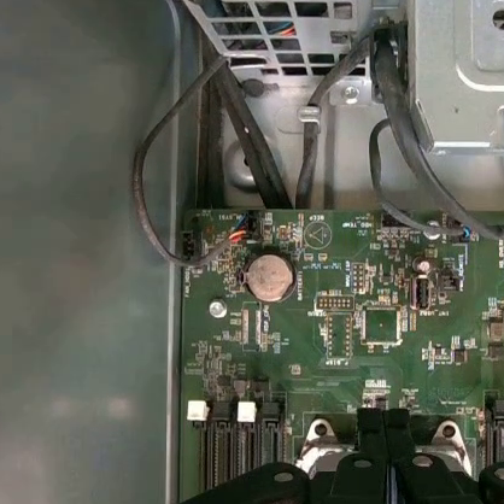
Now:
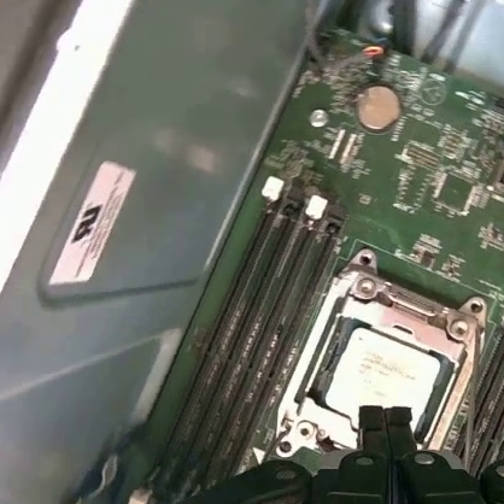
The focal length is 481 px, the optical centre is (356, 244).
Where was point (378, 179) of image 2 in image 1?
[300, 344]
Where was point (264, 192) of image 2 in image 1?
[190, 417]
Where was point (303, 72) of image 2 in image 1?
[184, 269]
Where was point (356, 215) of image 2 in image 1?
[293, 389]
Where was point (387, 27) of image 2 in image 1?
[250, 179]
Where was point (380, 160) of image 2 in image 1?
[294, 325]
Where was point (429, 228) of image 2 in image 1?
[370, 372]
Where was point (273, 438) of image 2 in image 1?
out of view
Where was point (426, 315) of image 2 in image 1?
hidden
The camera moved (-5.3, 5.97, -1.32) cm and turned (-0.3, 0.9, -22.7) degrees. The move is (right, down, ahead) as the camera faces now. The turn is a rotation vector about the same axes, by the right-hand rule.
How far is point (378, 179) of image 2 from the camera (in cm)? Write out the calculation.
In image 1: (300, 344)
Lens distortion: small
Corrected for the turn = (300, 344) rotated by (0.3, -0.9, 22.7) degrees = (259, 311)
Disparity in y = 311 - 179 = 132 px
Pixels from centre = 311 - 244 = 67 px
Depth = (focal length * move down - pixels from centre * move ahead) / disparity = (481 * 5.97 - 67 * (-1.32)) / 132 = (2871.57 - (-88.44)) / 132 = 2960.01 / 132 = 22.4 cm
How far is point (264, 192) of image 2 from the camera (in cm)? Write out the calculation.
In image 1: (190, 417)
Lens distortion: small
Corrected for the turn = (190, 417) rotated by (0.3, -0.9, 22.7) degrees = (128, 336)
Disparity in y = 336 - 192 = 144 px
Pixels from centre = 336 - 244 = 92 px
Depth = (focal length * move down - pixels from centre * move ahead) / disparity = (481 * 5.97 - 92 * (-1.32)) / 144 = (2871.57 - (-121.44)) / 144 = 2993.01 / 144 = 20.8 cm
